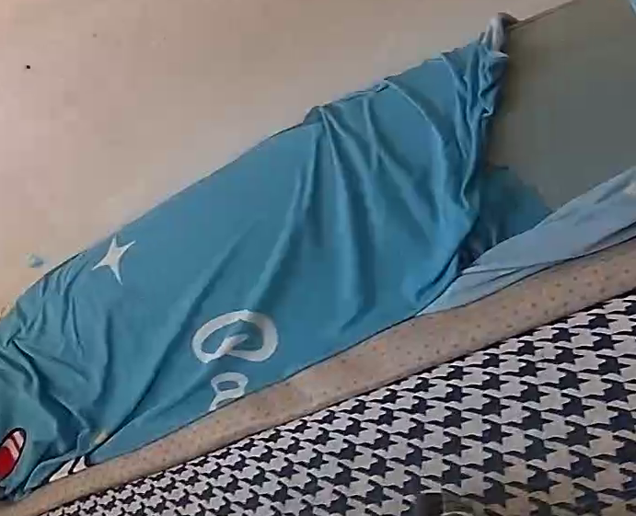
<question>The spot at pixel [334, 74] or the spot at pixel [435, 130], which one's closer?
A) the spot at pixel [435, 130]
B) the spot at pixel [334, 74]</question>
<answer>A</answer>
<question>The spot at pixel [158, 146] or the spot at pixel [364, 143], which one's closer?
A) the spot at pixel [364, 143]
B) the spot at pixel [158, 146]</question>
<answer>A</answer>
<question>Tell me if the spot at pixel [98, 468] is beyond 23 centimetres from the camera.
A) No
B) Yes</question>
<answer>B</answer>
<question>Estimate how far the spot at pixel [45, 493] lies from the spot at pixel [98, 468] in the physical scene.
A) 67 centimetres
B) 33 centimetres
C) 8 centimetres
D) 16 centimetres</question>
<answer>C</answer>
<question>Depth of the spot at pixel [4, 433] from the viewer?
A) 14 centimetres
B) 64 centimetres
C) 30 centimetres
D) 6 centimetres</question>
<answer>B</answer>
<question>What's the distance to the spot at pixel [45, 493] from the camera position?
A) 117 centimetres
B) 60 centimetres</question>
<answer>B</answer>
